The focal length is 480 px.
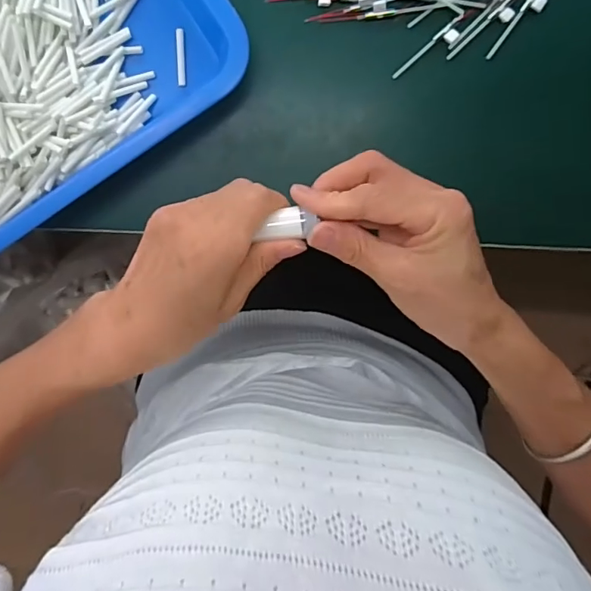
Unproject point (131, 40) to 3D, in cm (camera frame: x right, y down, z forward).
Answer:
(-11.9, -18.6, 31.1)

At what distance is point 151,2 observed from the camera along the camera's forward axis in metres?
0.306

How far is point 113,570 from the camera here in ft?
0.759

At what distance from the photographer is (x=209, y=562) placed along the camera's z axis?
235 mm

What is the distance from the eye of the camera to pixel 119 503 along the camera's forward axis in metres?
0.266

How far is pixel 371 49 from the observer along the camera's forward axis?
32.0 cm

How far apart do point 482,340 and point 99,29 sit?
32.1 centimetres

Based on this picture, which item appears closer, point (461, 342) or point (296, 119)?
point (461, 342)

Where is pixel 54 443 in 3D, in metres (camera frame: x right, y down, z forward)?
(-0.379, 0.226, 0.760)

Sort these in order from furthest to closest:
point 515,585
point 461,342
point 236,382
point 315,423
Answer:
point 236,382 → point 315,423 → point 461,342 → point 515,585

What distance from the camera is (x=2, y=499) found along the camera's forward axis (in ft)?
2.290

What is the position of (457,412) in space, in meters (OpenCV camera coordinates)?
(0.134, 0.094, 0.464)

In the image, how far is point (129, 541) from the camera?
0.242 meters

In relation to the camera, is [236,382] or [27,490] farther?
[27,490]

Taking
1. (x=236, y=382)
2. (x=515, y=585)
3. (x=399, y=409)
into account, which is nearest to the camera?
(x=515, y=585)

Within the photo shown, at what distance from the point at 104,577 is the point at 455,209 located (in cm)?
24.0

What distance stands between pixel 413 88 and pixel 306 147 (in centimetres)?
8.3

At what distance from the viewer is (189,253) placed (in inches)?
9.67

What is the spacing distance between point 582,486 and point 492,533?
104 mm

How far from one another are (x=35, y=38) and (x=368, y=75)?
0.240 metres

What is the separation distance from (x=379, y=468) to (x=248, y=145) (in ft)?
0.718

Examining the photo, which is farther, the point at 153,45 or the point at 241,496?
the point at 153,45

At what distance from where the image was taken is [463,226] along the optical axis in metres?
0.262
